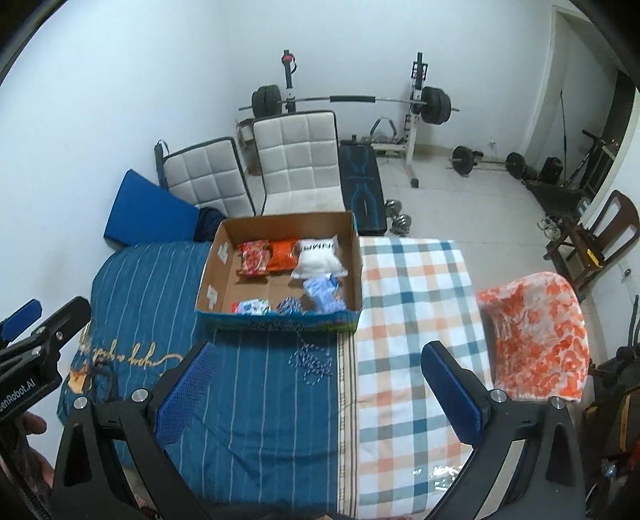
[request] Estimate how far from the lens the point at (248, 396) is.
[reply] About 45.2 cm.
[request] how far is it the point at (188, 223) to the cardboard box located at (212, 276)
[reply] About 61.2 cm.
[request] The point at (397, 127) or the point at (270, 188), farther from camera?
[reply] The point at (397, 127).
